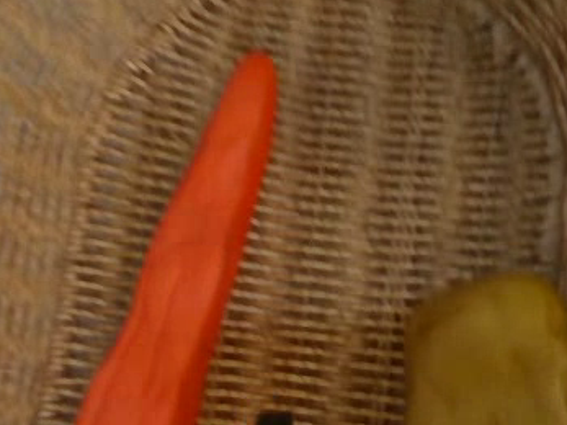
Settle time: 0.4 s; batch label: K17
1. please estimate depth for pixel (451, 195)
33.5 centimetres
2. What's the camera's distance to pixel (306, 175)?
34.8 centimetres
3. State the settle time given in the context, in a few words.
0.4 s
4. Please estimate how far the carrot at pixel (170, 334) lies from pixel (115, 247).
5.4 centimetres
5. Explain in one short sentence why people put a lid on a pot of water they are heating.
A lid traps heat and steam, so the water boils sooner.
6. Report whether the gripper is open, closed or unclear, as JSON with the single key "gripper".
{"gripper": "unclear"}
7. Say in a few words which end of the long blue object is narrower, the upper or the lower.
The upper end, but it's orange-red, not blue.
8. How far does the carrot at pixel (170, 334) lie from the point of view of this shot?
31.3 centimetres
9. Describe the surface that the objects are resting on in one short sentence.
The objects are resting on a brown woven surface that looks like a wicker basket or tray.
